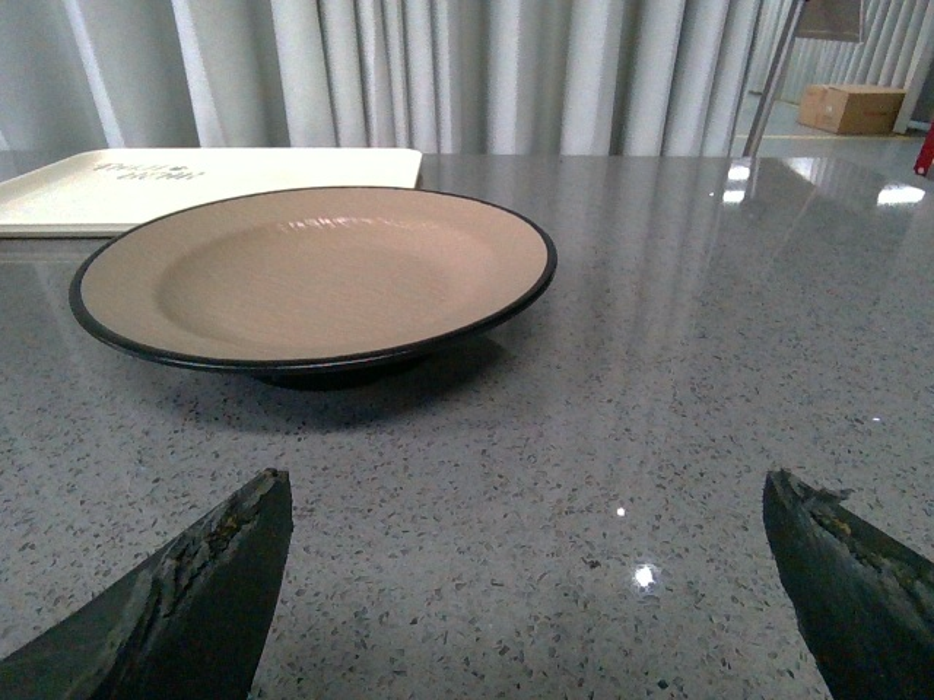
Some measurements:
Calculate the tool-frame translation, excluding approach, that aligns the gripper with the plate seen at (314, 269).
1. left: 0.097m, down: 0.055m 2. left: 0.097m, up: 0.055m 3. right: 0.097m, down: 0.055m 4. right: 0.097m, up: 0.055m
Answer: 1. left: 0.097m, down: 0.055m
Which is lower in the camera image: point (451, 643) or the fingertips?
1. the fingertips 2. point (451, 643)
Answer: 2. point (451, 643)
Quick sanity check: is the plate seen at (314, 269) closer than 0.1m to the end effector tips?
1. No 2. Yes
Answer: 1. No
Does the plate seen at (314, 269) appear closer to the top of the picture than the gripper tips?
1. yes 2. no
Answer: 1. yes
